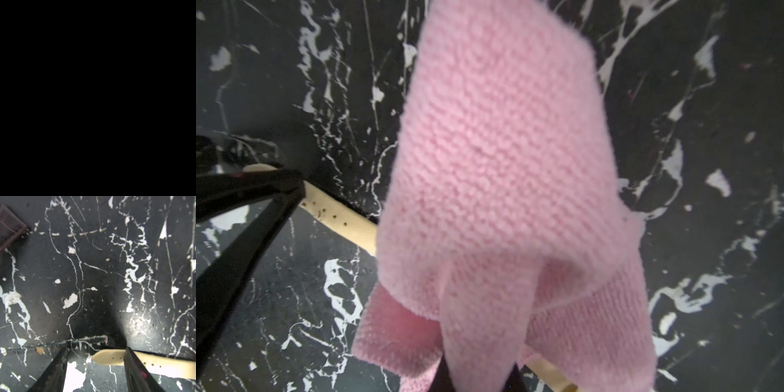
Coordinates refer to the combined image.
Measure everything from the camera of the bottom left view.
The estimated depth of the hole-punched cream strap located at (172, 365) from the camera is 9.3cm.
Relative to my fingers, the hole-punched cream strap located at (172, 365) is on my right.
